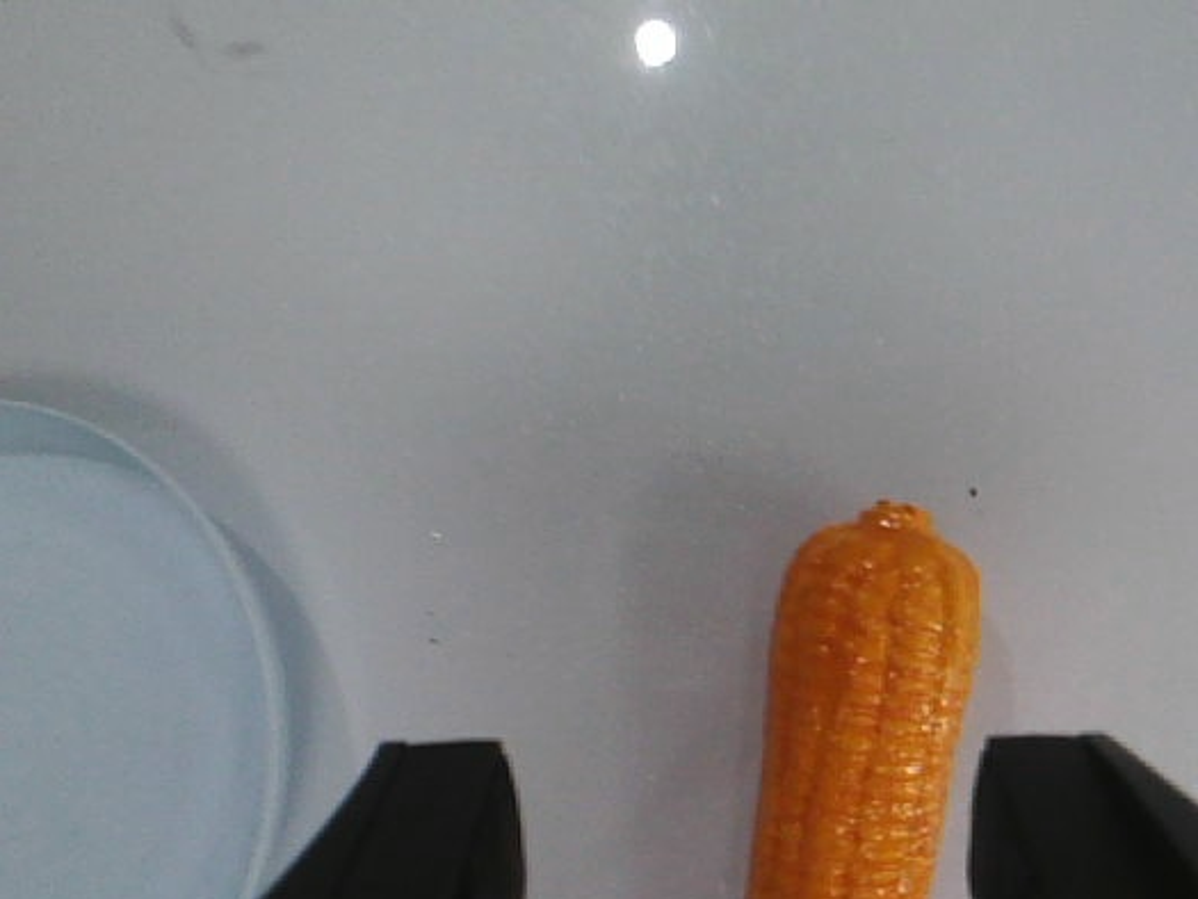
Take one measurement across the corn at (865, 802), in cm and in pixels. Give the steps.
Physical span ~ 3.7 cm
Endpoints: (761, 791), (943, 811)
Apparent span = sqrt((943 - 761)**2 + (811 - 791)**2) = 183 px
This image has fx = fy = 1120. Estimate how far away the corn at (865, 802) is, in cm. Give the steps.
Depth = focal length * physical span / apparent span = 1120 * 3.7 / 183 = 22.6 cm
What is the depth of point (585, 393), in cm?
29.2
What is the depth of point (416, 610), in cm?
29.3
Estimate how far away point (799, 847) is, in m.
0.228
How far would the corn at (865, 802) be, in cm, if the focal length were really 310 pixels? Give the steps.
Depth = focal length * physical span / apparent span = 310 * 3.7 / 183 = 6.3 cm
